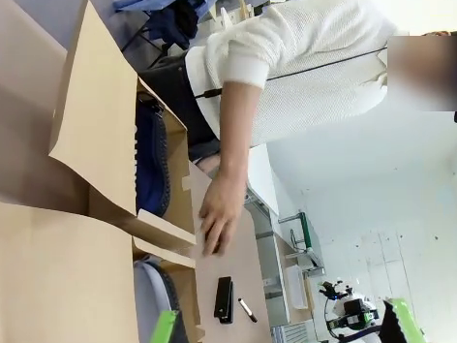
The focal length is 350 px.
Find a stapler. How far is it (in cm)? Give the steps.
Position in the image: (222, 300)
Endpoints: (223, 324), (225, 276)
Size in pixels = √((225 - 223)² + (324 - 276)²) = 48 px
True size ≈ 12.4 cm
Distance from the camera = focal length · true size / size in pixels = 350 · 12.4 / 48 = 90.4 cm
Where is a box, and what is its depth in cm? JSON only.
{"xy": [45, 314], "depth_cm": 25.8}
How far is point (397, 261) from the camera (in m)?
3.568
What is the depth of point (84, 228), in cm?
33.1
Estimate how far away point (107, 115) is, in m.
0.378
